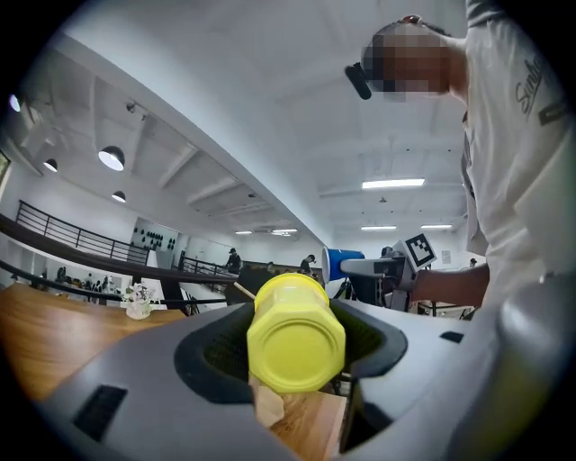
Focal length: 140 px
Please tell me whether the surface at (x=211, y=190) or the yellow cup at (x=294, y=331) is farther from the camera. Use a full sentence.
Of the surface at (x=211, y=190) and the yellow cup at (x=294, y=331), the one with the larger depth is the surface at (x=211, y=190).
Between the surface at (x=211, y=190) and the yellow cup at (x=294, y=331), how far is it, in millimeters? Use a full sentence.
Measured in 3D, the distance from the yellow cup at (x=294, y=331) to the surface at (x=211, y=190) is 5216 mm.
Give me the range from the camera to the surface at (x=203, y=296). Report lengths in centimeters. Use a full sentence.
The camera sees the surface at (x=203, y=296) at a depth of 382.1 cm.
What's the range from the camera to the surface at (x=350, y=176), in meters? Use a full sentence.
The camera sees the surface at (x=350, y=176) at a depth of 3.156 m.
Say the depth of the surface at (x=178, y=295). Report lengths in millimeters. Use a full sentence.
The distance between the lens and the surface at (x=178, y=295) is 3787 mm.
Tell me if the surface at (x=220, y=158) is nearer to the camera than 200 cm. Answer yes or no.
yes
